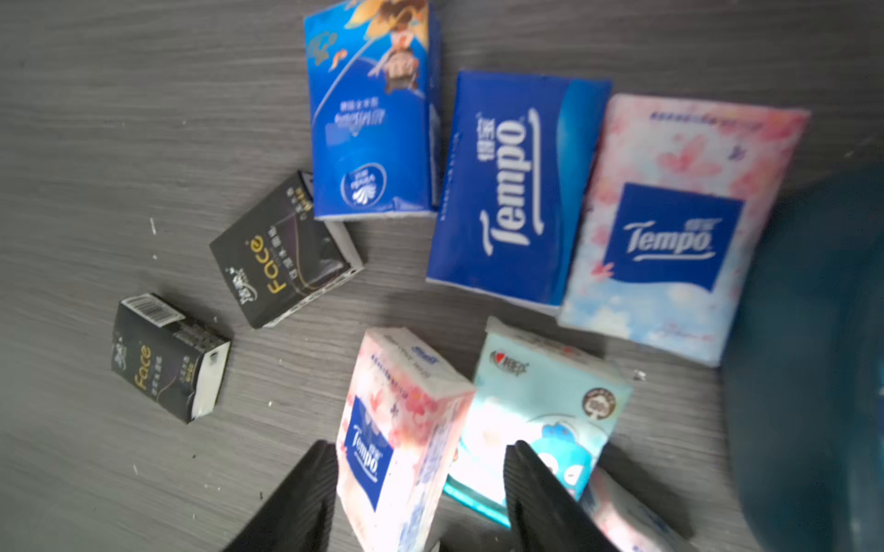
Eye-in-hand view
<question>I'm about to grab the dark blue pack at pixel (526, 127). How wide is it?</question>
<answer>4.7 cm.</answer>
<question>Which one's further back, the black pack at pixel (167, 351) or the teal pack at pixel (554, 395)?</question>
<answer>The black pack.</answer>
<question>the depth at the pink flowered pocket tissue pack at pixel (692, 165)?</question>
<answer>9.3 cm.</answer>
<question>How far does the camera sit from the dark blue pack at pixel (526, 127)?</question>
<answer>10.4 cm.</answer>
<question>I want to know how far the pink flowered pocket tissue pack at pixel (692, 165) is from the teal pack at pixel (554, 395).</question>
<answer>8.0 cm.</answer>
